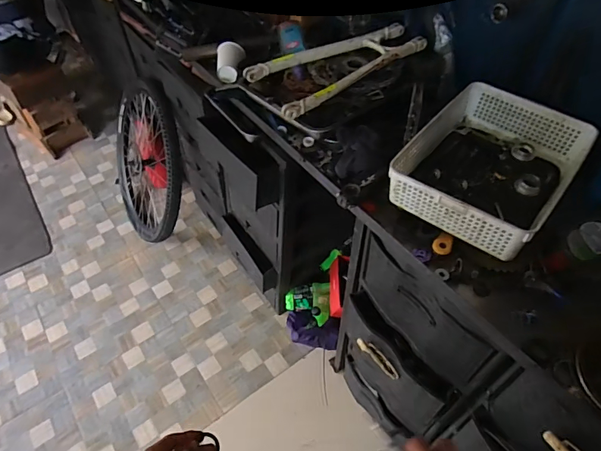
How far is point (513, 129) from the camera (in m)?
0.717
